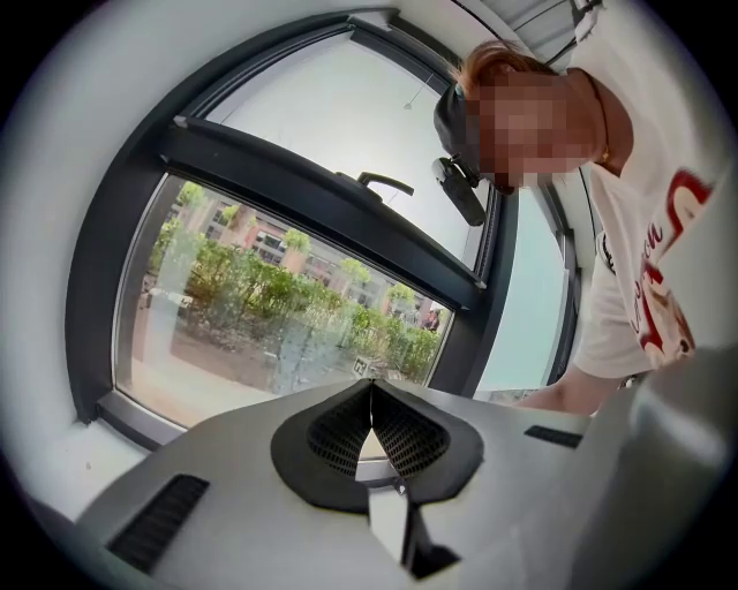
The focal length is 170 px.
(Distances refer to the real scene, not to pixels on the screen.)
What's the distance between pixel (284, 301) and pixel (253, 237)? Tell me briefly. About 155 millimeters, straight-line.
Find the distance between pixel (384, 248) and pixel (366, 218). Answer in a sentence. They're about 69 millimeters apart.
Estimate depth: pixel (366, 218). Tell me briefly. Around 321 millimeters.
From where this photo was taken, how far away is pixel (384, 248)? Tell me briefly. Roughly 340 millimeters from the viewpoint.
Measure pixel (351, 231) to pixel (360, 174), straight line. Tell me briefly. Approximately 171 millimeters.
